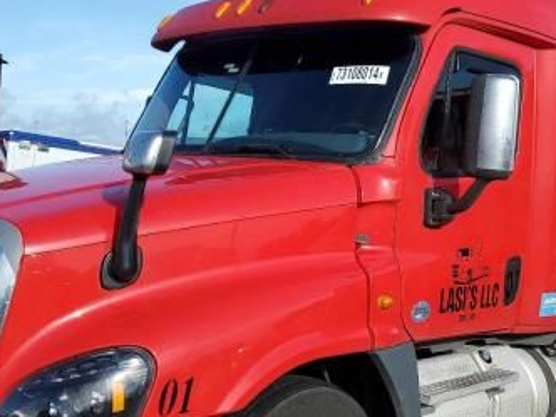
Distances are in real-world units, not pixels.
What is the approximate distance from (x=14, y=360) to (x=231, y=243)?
937mm

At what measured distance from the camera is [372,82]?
4262 millimetres

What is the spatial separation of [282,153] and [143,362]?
1.48 metres

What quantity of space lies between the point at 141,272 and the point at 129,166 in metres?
0.45

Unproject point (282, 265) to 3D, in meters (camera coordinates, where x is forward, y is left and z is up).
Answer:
(3.74, -0.02, -0.23)

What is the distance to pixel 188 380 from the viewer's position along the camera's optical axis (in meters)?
3.23

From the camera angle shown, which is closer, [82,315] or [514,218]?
[82,315]

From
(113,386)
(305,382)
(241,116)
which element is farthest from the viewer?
(241,116)

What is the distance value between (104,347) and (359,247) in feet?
4.34

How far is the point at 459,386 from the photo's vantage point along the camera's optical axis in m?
4.64

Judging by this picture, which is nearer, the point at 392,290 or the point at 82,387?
the point at 82,387

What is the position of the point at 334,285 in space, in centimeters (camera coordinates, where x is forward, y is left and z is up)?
(379, -24, -32)

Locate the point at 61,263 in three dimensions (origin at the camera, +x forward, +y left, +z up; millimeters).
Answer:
(3270, 762, -196)

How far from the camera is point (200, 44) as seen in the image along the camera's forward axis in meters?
5.06

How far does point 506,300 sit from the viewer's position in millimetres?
4871

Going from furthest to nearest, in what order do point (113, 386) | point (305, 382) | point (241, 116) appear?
point (241, 116)
point (305, 382)
point (113, 386)

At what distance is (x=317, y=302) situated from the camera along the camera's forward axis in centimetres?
368

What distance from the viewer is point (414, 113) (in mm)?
4153

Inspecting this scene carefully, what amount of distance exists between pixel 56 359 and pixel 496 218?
2458 mm

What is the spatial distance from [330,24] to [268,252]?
1312mm

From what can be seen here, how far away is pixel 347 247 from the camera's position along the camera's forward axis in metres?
3.99

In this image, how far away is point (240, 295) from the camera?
3505 mm

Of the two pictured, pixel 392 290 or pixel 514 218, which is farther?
pixel 514 218
